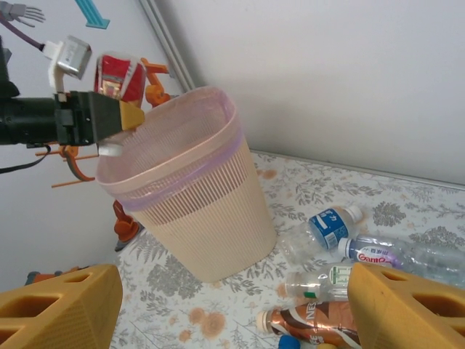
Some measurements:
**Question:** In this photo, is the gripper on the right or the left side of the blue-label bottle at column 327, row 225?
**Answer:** left

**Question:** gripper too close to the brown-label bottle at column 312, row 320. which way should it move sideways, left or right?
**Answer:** left

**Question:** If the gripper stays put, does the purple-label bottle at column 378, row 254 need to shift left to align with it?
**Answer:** yes

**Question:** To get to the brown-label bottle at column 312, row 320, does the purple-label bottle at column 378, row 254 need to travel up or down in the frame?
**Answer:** down

